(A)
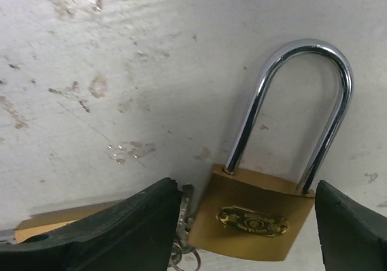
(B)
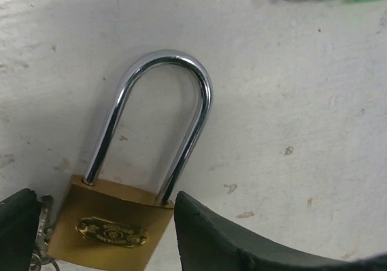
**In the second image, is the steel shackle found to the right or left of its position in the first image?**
left

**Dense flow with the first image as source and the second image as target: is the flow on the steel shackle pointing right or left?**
left

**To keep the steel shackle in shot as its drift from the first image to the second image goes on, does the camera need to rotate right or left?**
left

